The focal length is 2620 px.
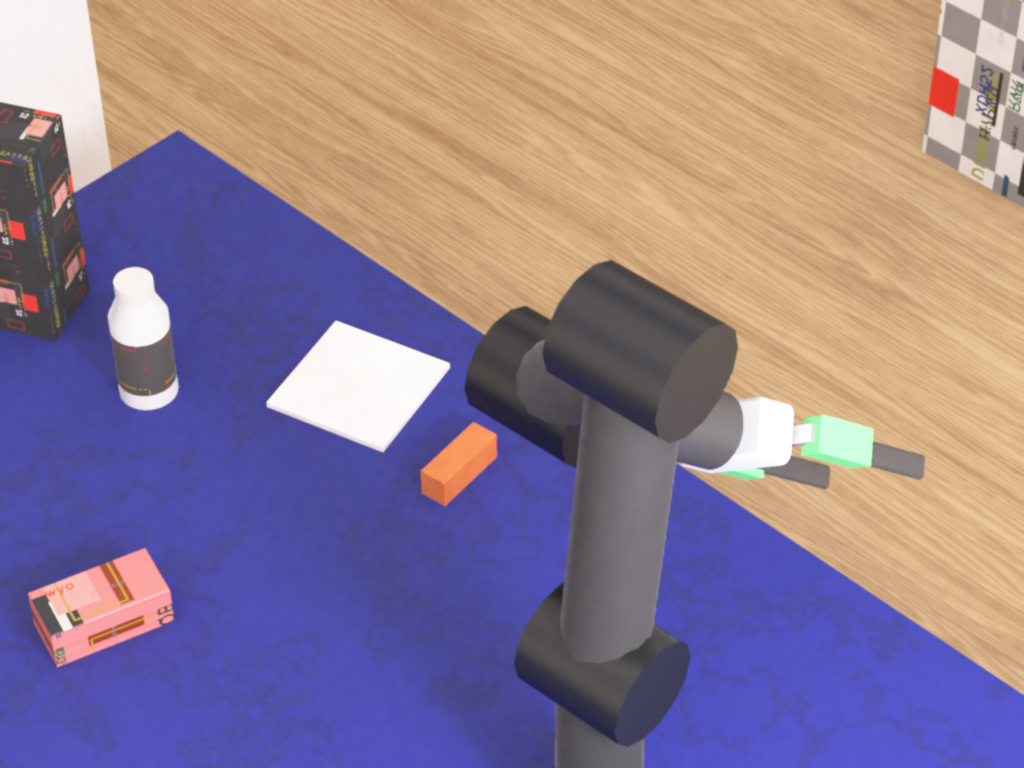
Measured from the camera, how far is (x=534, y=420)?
5.368ft

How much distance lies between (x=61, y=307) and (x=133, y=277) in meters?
0.138

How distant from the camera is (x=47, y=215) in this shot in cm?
205.1

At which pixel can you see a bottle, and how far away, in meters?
(142, 342), 2.015 meters

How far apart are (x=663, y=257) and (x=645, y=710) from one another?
5.550 feet

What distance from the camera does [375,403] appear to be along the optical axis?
81.19 inches

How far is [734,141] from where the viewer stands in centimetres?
343.0

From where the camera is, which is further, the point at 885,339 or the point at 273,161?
the point at 273,161

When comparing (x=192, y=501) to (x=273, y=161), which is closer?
(x=192, y=501)

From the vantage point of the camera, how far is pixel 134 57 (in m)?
3.565

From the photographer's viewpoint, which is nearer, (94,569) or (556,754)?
(556,754)

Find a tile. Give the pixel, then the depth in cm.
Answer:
(358, 386), 207.6 cm

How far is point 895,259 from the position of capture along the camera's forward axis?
128.51 inches

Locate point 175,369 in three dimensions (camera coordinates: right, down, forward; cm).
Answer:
(-26.5, -1.1, 206.5)

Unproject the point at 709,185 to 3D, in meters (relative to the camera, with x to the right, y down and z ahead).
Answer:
(0.254, -0.255, 3.367)

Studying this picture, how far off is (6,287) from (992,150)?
1.600 meters

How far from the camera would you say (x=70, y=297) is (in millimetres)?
2130

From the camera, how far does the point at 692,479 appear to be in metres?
2.009

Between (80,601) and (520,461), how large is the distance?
1.183 ft
